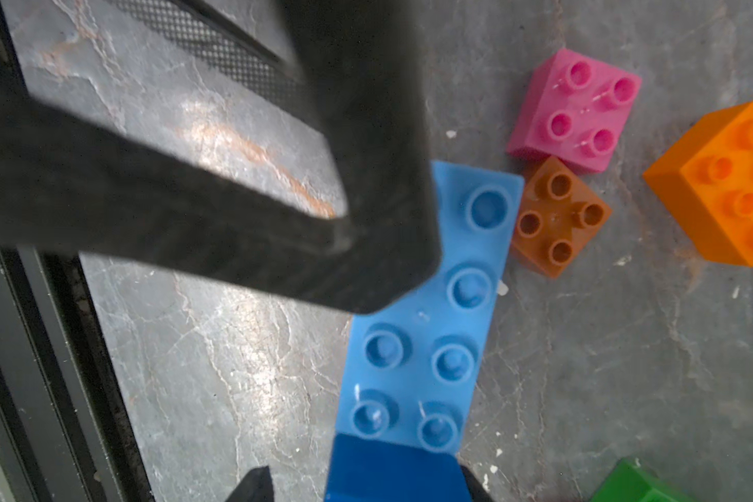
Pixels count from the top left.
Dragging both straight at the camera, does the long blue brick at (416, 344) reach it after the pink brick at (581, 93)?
no
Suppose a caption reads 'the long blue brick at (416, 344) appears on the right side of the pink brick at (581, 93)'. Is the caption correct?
no
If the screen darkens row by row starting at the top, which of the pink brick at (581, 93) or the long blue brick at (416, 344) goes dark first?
the pink brick
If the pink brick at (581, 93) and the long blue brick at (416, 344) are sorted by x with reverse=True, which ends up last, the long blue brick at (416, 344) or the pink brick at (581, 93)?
the long blue brick
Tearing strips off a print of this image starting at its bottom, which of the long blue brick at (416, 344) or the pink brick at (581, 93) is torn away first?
the long blue brick
